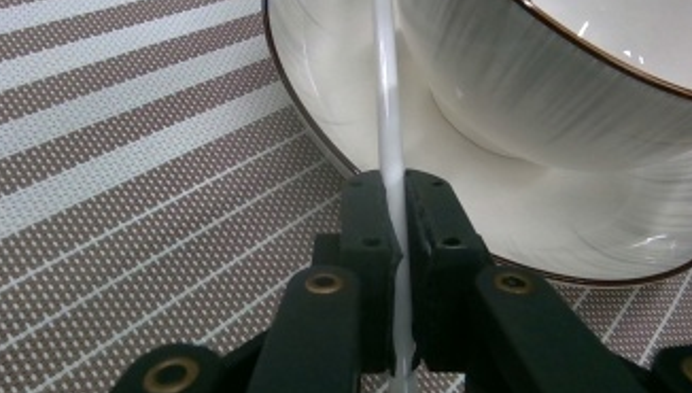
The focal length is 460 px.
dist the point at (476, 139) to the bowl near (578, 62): 6 centimeters
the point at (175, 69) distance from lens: 16 centimeters
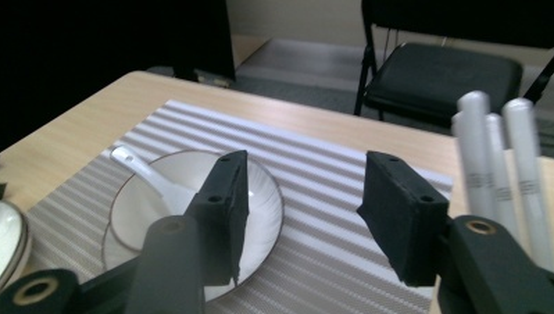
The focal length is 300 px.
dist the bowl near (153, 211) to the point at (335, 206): 19 centimeters
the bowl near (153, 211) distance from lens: 31 centimeters
